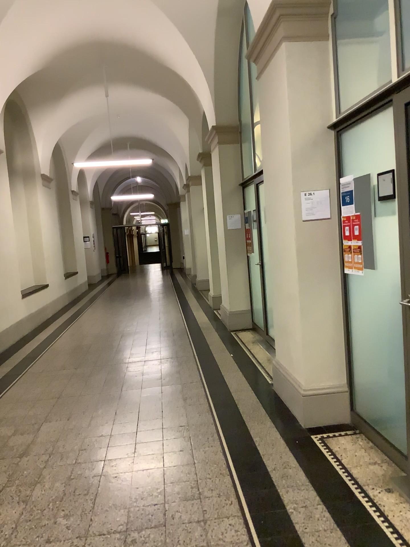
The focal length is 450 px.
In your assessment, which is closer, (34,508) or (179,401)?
(34,508)

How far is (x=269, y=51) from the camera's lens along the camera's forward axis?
3297 mm

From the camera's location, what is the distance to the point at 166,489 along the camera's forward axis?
2.65 m

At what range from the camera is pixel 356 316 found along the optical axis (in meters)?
3.41

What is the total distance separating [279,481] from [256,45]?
9.94 ft

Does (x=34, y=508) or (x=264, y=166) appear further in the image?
(x=264, y=166)

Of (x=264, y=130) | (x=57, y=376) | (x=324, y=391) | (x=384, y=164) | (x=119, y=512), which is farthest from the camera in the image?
(x=57, y=376)

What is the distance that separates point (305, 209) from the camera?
3.29 m

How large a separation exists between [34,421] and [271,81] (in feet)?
11.0

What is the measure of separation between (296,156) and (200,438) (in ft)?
7.05

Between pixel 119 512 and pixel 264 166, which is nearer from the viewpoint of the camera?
pixel 119 512

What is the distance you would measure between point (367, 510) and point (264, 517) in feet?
1.71

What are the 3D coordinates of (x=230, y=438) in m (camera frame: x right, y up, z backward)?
(0.19, -1.22, -3.24)

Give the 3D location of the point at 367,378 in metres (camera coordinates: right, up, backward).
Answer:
(1.25, -0.84, -3.46)

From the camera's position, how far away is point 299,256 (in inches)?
130

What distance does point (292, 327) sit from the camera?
11.2ft

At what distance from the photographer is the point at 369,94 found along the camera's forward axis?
105 inches

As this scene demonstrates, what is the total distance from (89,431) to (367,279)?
2.37 meters

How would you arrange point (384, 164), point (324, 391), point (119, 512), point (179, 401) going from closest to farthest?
point (119, 512), point (384, 164), point (324, 391), point (179, 401)

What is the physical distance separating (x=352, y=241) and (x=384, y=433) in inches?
52.5

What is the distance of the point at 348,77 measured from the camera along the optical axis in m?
3.29

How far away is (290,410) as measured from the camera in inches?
141

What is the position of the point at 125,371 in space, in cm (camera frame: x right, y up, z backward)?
(-84, -113, -491)
